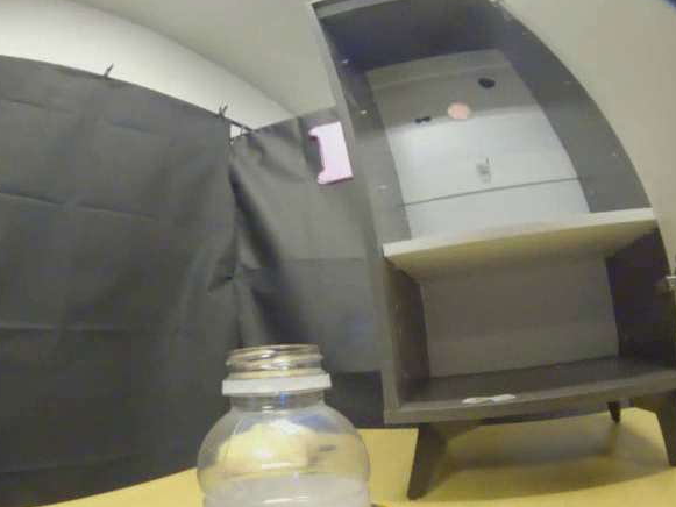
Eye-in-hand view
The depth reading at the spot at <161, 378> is 915 millimeters.
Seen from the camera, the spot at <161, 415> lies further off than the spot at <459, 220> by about 142 millimeters.
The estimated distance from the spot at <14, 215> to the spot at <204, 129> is 982 millimeters.
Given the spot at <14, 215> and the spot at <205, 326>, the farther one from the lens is the spot at <205, 326>.
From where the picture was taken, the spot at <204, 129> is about 1516 millimeters away.
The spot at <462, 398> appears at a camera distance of 405 millimeters.
